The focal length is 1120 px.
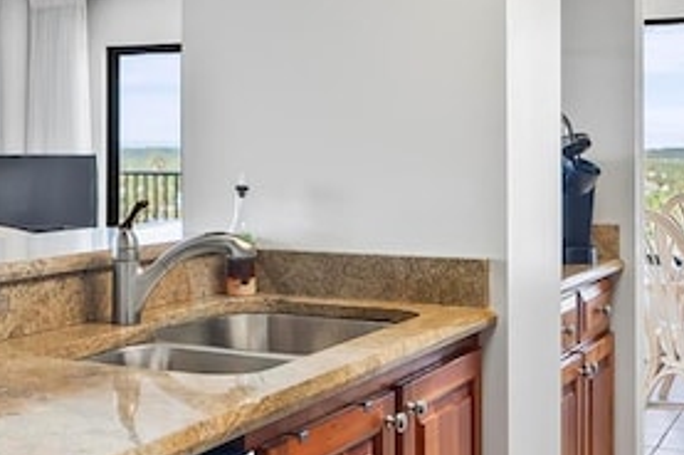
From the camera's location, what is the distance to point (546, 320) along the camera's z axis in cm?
278

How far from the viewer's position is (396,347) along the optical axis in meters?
2.08

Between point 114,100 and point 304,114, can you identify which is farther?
point 114,100

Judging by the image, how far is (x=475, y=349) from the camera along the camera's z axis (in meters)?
2.50

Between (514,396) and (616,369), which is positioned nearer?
(514,396)

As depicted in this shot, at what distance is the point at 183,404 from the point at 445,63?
3.93 ft

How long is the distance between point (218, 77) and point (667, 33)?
4.71 m

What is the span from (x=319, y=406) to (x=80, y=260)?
2.21 feet

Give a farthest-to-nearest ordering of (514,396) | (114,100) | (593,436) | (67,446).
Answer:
(114,100) > (593,436) > (514,396) > (67,446)

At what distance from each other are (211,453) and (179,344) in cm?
75

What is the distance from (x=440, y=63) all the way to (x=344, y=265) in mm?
535

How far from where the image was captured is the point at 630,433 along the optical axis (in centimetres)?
366

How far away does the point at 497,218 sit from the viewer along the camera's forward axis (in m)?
2.51

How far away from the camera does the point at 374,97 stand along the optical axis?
2.62 metres

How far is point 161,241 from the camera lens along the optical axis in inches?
104

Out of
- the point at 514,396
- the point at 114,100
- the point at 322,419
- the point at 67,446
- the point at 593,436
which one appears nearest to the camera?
the point at 67,446

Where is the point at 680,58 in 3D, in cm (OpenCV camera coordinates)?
(204, -103, 683)

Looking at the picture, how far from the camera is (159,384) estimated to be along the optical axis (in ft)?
5.73

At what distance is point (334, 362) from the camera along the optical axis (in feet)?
6.32

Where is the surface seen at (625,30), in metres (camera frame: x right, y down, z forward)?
(0.91, -0.63, 3.63)

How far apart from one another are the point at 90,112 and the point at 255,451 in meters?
6.91

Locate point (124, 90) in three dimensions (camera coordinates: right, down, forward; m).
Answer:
(-1.62, -1.02, 8.29)

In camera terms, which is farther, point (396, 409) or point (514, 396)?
point (514, 396)
